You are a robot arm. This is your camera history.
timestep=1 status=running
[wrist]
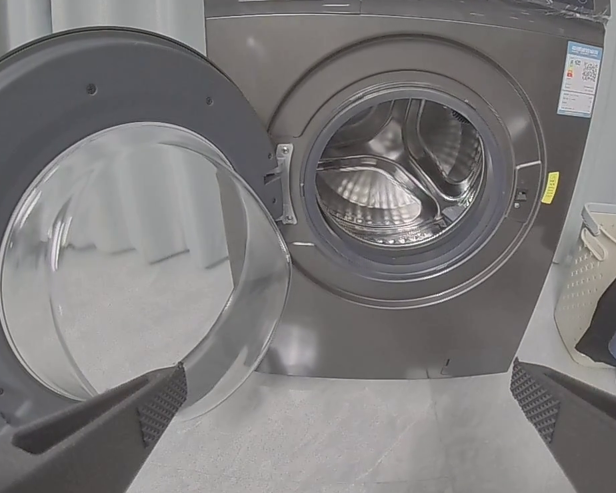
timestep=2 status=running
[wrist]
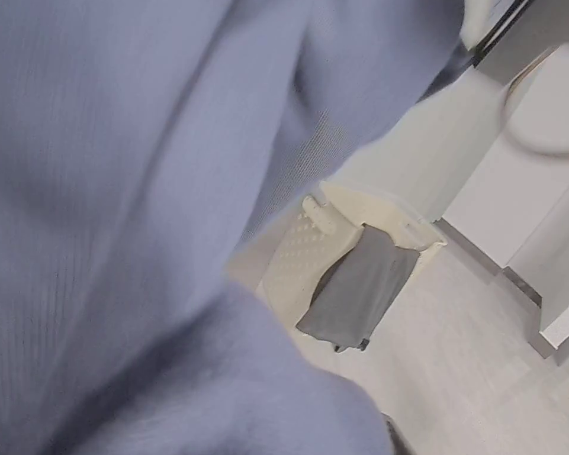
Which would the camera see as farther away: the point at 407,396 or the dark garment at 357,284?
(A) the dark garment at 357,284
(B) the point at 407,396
(B) the point at 407,396
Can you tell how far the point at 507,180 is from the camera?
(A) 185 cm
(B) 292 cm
(A) 185 cm
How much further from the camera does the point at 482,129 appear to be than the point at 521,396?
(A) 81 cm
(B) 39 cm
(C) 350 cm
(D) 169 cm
(A) 81 cm
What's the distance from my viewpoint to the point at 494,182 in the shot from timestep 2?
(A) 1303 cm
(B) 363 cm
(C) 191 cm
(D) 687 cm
(C) 191 cm
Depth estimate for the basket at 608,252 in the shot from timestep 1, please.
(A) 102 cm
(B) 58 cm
(B) 58 cm
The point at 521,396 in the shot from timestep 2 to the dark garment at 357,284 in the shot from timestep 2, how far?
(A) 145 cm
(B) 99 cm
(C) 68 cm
(B) 99 cm
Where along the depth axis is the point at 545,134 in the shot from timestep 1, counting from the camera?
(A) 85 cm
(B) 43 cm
(B) 43 cm
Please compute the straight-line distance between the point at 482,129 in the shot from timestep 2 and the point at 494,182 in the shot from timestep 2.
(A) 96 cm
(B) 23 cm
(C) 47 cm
(C) 47 cm
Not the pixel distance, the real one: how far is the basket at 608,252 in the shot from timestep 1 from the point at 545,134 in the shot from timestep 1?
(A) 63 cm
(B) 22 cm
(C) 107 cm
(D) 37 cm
(D) 37 cm
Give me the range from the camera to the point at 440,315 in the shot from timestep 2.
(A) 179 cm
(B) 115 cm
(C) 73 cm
(B) 115 cm
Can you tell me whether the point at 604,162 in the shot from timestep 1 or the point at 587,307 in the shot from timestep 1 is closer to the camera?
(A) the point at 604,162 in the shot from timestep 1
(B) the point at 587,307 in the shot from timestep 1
(B) the point at 587,307 in the shot from timestep 1
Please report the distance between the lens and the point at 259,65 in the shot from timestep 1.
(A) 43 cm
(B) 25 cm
(A) 43 cm
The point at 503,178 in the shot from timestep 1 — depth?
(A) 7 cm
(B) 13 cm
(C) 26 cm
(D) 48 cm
(D) 48 cm
